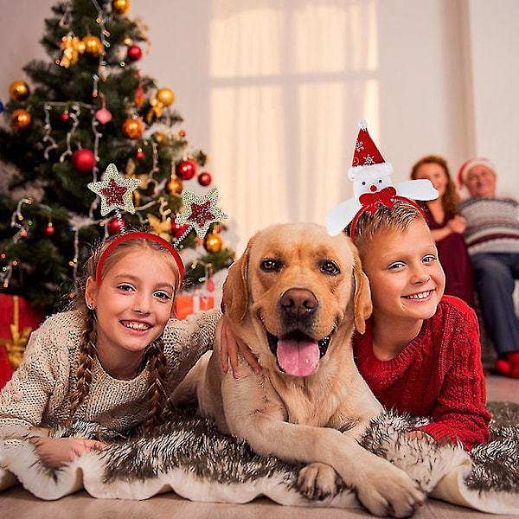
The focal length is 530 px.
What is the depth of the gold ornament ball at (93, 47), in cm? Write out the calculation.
Endpoints: (93, 35), (93, 56)
True size: about 14.4 cm
Size in the image = 56 - 35 = 21 px
Distance = focal length * true size / size in the image = 530 * 14.4 / 21 = 363.4 cm
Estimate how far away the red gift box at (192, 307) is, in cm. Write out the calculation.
Endpoints: (175, 306), (214, 306)
True size: about 26.1 cm
Size in the image = 214 - 175 = 39 px
Distance = focal length * true size / size in the image = 530 * 26.1 / 39 = 354.7 cm
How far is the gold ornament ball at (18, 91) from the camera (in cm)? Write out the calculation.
Endpoints: (8, 90), (29, 90)
True size: about 14.2 cm
Size in the image = 29 - 8 = 21 px
Distance = focal length * true size / size in the image = 530 * 14.2 / 21 = 358.4 cm
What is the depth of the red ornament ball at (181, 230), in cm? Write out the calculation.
Endpoints: (171, 221), (187, 228)
True size: about 12.3 cm
Size in the image = sqrt((187 - 171)^2 + (228 - 221)^2) = 17 px
Distance = focal length * true size / size in the image = 530 * 12.3 / 17 = 383.5 cm
